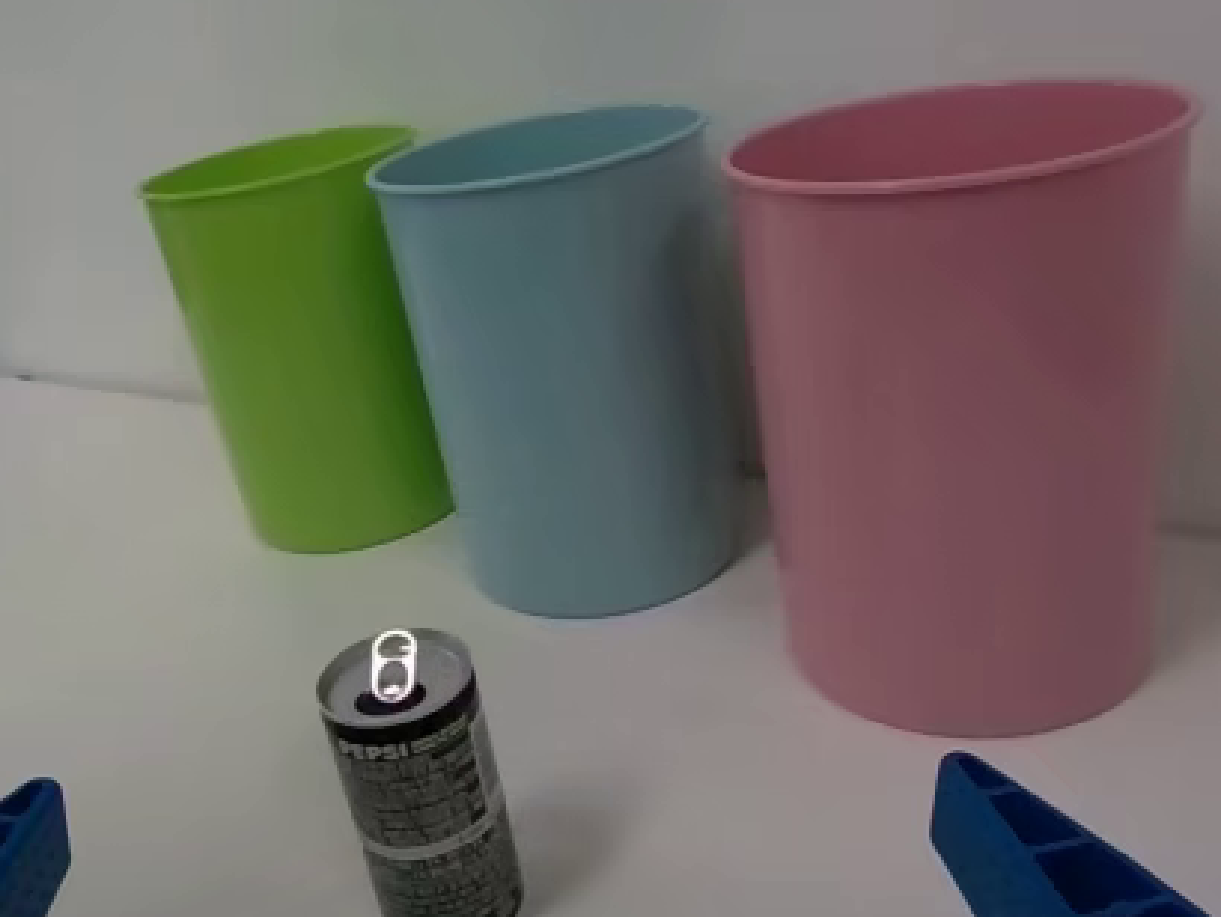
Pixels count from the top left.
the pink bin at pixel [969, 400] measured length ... 26.8 centimeters
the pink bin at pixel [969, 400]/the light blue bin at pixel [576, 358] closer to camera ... the pink bin
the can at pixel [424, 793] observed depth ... 37.4 centimeters
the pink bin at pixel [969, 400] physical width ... 14.3 centimeters
